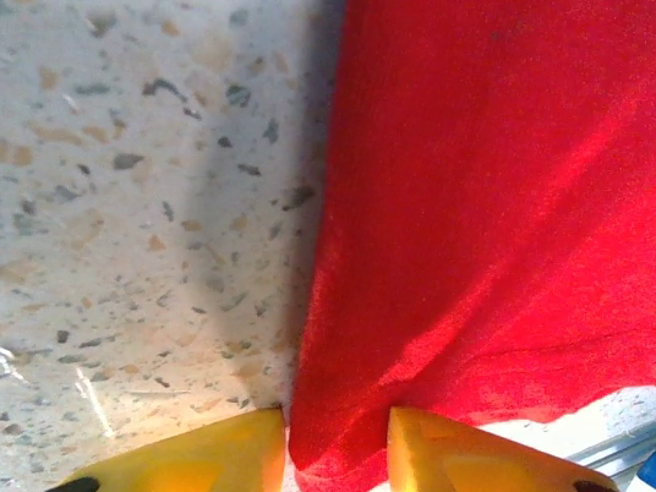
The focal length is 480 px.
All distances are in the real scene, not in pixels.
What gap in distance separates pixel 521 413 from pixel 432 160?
84mm

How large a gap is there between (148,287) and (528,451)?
0.196ft

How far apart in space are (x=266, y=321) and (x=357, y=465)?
47 millimetres

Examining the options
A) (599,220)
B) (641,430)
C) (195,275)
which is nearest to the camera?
(195,275)

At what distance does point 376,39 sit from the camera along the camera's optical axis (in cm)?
5.1

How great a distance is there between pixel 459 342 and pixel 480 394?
28 millimetres

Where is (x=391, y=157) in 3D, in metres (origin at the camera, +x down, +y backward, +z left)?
(-0.011, -0.061, -0.008)

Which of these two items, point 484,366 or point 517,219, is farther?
point 484,366

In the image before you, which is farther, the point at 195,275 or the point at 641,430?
the point at 641,430

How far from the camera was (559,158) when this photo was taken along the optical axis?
2.85 inches

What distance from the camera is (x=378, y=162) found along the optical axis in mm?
61

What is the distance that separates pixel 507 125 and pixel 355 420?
0.060 m

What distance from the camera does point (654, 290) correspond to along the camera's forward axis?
106 mm

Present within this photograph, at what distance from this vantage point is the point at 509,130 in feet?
0.217

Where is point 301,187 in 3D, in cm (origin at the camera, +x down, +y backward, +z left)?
(-0.7, -6.1, 0.3)

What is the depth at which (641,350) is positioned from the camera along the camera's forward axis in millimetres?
123

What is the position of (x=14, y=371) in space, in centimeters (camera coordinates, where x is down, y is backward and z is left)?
(1.7, -6.2, 4.2)

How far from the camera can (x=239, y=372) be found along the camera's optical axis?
0.257 ft

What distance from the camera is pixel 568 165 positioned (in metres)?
0.074

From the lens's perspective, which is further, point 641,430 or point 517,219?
point 641,430

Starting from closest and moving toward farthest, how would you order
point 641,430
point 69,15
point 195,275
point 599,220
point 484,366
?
1. point 69,15
2. point 195,275
3. point 599,220
4. point 484,366
5. point 641,430

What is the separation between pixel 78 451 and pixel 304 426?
38 mm

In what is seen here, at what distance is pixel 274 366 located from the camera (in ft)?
0.265
